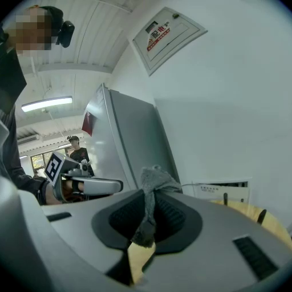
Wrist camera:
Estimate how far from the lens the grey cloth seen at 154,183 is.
About 9.4 centimetres from the camera.
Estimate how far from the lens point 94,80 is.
About 157.9 centimetres from the camera.
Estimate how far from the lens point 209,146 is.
About 37.4 centimetres from the camera.
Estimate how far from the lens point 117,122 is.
About 44.7 centimetres from the camera.
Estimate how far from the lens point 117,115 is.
About 46.0 centimetres from the camera.
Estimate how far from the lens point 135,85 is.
About 97.9 centimetres from the camera.
